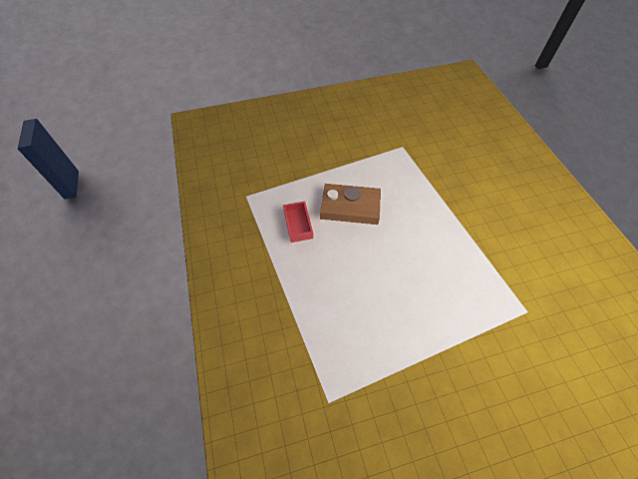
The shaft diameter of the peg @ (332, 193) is 2.2 cm.
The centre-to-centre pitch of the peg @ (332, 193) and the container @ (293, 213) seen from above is 9.1 cm.
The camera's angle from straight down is 32°.
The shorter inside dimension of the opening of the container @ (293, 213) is 3.9 cm.
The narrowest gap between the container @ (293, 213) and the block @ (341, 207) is 2.4 cm.
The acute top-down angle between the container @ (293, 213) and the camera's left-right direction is 77°.
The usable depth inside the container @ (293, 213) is 1.7 cm.
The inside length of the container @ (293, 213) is 7.4 cm.
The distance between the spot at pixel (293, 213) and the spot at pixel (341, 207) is 10.2 cm.
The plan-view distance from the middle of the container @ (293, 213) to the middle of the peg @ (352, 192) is 12.8 cm.
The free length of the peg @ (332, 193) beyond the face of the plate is 0.8 cm.
